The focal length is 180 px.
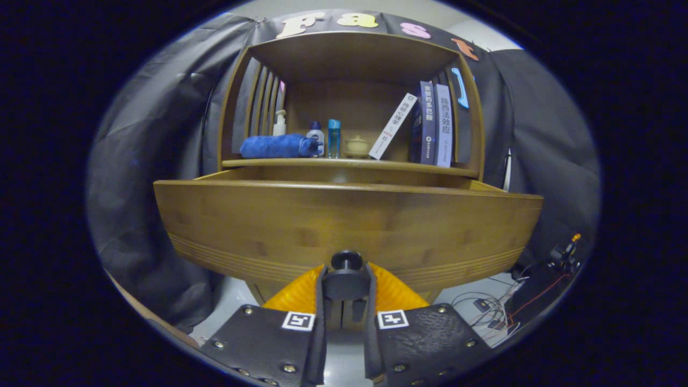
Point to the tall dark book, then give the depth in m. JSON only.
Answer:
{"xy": [428, 122], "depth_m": 0.369}

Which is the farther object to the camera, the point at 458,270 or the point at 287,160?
the point at 287,160

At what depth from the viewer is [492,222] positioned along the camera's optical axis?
0.138 m

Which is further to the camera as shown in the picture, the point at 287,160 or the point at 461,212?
the point at 287,160

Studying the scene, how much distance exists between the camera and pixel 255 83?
33.4 cm

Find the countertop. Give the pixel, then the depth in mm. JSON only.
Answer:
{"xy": [349, 163], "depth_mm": 292}

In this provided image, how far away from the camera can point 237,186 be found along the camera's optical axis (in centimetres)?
13.1

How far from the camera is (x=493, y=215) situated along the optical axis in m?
0.136

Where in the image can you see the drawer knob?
(346, 261)

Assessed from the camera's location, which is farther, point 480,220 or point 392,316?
point 480,220

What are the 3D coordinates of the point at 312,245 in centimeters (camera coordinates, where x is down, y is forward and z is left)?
(4.4, 14.4, 3.1)

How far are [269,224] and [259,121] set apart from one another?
0.452 m

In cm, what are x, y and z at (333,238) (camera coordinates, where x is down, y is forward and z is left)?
(3.5, 14.1, 1.3)

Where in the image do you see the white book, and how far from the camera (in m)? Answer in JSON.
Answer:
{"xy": [393, 126], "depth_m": 0.432}

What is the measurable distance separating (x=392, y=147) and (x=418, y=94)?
26.1cm

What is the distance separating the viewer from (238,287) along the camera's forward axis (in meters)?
0.571

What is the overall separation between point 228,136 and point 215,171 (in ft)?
1.359

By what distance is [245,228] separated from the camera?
141 millimetres

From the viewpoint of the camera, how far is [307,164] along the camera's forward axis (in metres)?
0.297

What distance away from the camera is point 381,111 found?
1.912 feet

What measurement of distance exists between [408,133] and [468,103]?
0.323m
